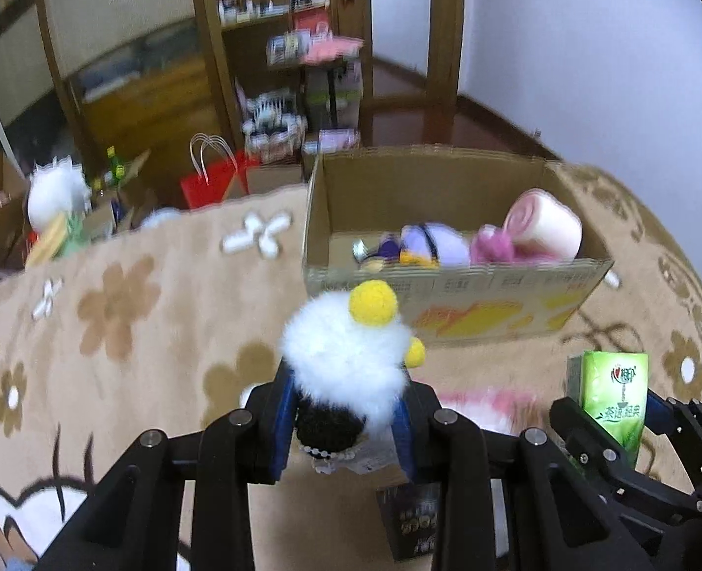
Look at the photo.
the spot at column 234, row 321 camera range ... 11.3 in
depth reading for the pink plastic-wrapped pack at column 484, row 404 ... 8.3 in
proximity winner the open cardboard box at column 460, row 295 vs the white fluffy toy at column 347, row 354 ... the white fluffy toy
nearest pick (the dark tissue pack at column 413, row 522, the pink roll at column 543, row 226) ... the dark tissue pack
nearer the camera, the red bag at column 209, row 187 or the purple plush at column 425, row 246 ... the purple plush
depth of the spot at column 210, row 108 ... 40.4 in
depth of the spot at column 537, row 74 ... 43.8 in
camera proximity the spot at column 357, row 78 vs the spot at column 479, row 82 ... the spot at column 357, row 78
